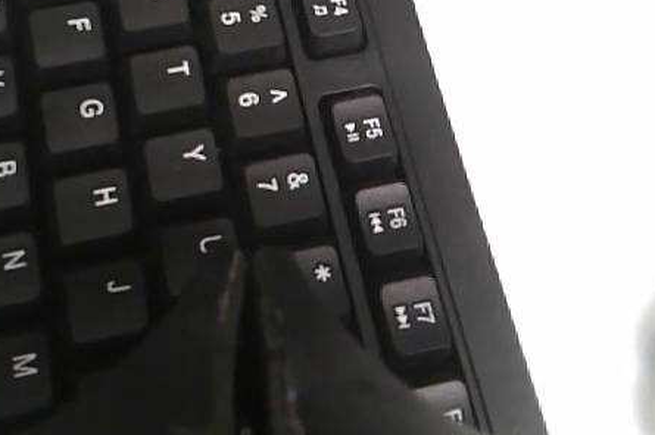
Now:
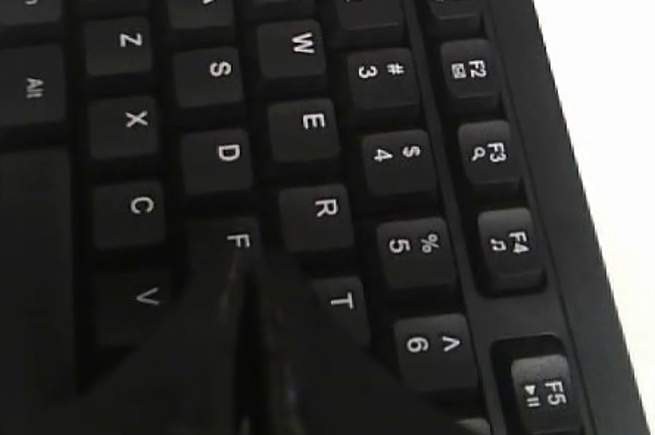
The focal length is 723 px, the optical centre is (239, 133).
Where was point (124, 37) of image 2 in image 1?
out of view
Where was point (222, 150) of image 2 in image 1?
out of view
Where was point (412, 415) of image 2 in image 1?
on the gripper
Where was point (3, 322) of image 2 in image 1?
out of view
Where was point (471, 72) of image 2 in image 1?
out of view
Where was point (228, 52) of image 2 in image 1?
out of view
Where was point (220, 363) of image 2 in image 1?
on the gripper
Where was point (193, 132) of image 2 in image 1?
out of view
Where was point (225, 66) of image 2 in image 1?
out of view
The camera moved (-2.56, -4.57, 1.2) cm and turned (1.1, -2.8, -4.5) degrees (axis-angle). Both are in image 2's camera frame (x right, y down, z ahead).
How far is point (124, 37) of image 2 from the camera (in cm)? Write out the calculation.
Match in image 1: out of view, so can't triangulate
Depth by eye ~ 16.3 cm
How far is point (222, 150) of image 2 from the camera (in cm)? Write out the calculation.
Match in image 1: out of view, so can't triangulate
Depth by eye ~ 15.4 cm
